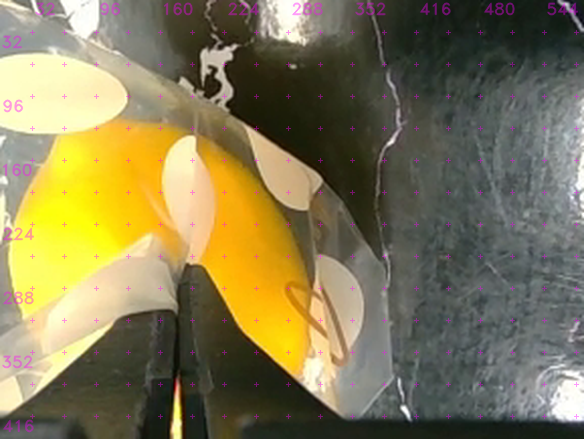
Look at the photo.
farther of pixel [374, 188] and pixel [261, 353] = pixel [374, 188]
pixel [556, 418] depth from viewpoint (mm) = 223
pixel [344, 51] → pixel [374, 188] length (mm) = 36
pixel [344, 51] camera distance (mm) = 184
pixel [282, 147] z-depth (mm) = 203
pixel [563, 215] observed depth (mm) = 186
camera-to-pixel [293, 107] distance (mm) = 196
